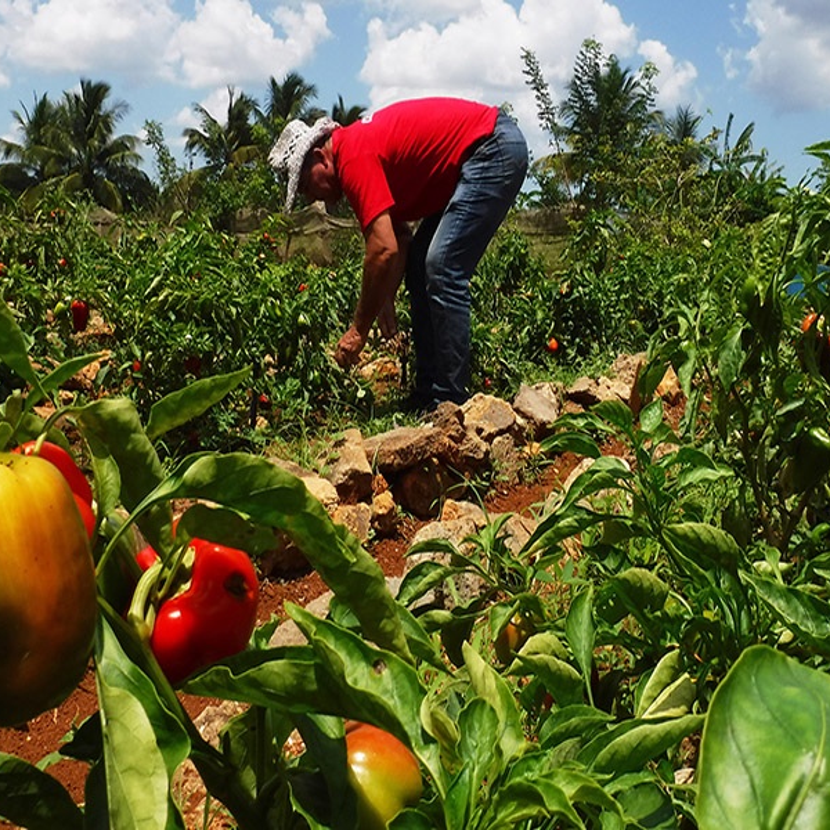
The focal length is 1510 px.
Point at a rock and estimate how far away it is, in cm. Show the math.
Pixel: (403, 447)
Edge pixels: (367, 457), (443, 437)
Size in the image = sqrt((443 - 367)^2 + (457 - 437)^2) = 79 px
Actual size: about 24.0 cm
Depth = focal length * actual size / size in the image = 1510 * 24.0 / 79 = 458.7 cm
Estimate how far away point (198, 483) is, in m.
2.070
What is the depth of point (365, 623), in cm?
212.1
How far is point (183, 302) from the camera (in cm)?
505.0
